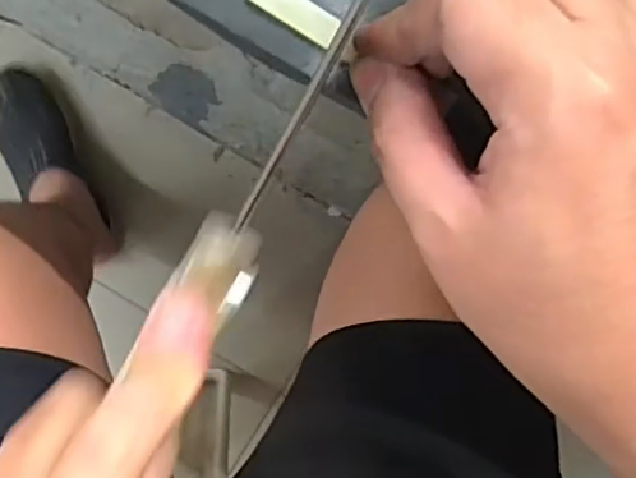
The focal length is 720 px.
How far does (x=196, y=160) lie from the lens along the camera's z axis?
1012 millimetres

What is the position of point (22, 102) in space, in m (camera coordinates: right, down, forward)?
(-0.392, -0.176, 0.921)

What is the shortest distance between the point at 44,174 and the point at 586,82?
0.81 metres

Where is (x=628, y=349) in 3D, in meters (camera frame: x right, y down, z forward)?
(0.082, 0.031, 0.206)

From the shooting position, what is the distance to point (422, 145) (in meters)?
0.23

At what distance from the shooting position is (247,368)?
1.02 m

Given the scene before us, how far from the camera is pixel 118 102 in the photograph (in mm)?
996

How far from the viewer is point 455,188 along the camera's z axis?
0.22 meters

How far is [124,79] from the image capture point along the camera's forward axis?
0.99 metres

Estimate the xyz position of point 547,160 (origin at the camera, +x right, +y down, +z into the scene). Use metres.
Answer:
(0.057, -0.019, 0.197)

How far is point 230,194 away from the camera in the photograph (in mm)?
1009

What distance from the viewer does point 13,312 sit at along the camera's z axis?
1.396 ft

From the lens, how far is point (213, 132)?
1.00m
